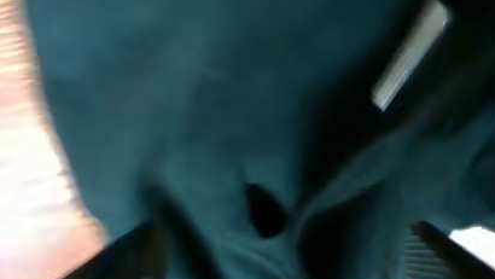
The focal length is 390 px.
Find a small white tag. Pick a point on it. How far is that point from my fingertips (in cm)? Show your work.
Where the fingertips would meet: at (284, 241), depth ≈ 9.5 cm
Small white tag: at (409, 54), depth ≈ 14.2 cm
Ahead = object depth - fingertip depth = 14.2 - 9.5 = 4.7 cm
Right of the fingertips ≈ 4.5 cm
Down from the fingertips ≈ -5.0 cm
Total distance = sqrt(ahead^2 + right^2 + down^2) = sqrt(4.7^2 + 4.5^2 + (-5.0)^2) = 8.2 cm
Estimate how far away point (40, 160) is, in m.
0.25
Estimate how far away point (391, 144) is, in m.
0.15
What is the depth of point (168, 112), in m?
0.19
